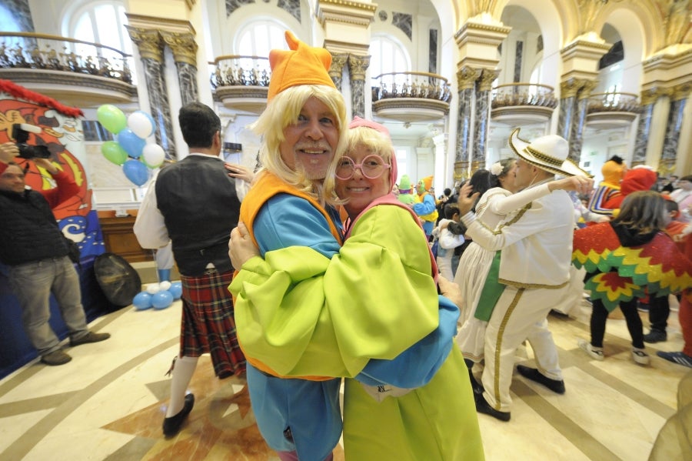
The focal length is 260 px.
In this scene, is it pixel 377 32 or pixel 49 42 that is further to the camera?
pixel 377 32

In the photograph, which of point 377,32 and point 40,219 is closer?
point 40,219

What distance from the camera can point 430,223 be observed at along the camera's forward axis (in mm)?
4590

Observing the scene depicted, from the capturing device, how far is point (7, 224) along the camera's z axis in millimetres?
2422

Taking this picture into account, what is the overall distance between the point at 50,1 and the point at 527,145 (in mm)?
17586

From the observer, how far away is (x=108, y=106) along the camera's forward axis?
407cm

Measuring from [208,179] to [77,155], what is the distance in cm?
346

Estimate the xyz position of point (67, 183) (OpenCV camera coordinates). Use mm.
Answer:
(-3325, -560, 3107)

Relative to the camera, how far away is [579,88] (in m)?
10.2

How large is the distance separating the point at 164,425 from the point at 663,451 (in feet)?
8.18

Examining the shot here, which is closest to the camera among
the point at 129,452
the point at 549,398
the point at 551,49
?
the point at 129,452

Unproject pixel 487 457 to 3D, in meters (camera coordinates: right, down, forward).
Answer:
(0.87, 1.39, 1.60)

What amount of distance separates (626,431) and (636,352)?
1.09 meters

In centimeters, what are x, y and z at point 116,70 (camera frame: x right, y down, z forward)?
(-708, -494, 804)

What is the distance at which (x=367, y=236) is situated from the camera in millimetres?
656

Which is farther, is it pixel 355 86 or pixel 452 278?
pixel 355 86

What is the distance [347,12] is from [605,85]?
651 inches

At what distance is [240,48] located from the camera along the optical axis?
39.3 feet

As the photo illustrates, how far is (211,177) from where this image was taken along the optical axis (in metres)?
1.67

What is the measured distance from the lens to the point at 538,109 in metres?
10.2

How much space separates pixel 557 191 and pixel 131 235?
6.31m

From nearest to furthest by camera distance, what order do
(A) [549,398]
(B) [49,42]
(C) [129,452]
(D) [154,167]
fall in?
1. (C) [129,452]
2. (A) [549,398]
3. (D) [154,167]
4. (B) [49,42]

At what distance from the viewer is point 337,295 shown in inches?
23.2
